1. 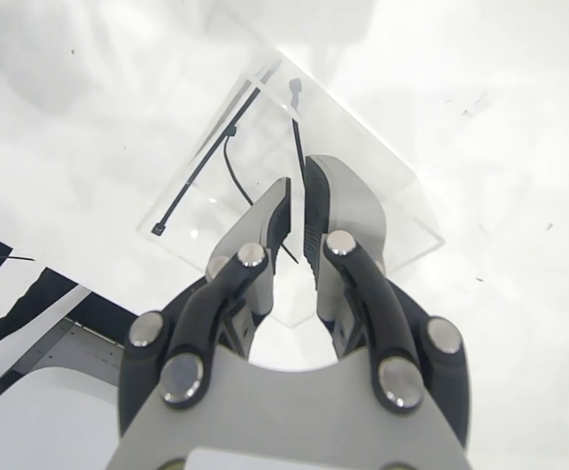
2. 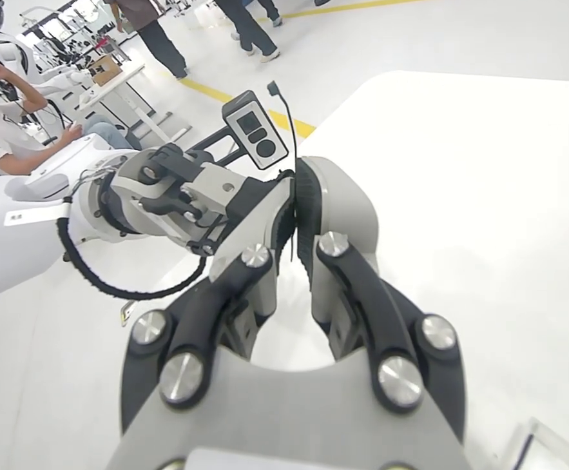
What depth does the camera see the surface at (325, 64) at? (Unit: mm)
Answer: Around 2029 mm.
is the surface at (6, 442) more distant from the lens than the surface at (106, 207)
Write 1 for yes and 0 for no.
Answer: 1
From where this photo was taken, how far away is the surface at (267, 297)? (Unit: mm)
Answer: Around 91 mm.
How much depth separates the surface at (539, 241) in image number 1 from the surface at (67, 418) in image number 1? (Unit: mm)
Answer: Around 162 mm.
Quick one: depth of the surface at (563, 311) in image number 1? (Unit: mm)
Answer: Around 177 mm.
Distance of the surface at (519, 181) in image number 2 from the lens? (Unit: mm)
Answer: Around 275 mm.
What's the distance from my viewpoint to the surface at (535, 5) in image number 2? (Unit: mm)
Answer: Around 1264 mm.
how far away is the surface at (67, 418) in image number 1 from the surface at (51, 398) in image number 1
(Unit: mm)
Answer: Around 23 mm.
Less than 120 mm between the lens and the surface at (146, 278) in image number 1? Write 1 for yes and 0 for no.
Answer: 0
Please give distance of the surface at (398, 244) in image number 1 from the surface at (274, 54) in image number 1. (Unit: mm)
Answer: Around 120 mm.
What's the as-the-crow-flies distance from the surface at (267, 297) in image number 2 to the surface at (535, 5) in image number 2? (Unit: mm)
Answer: Around 2175 mm.
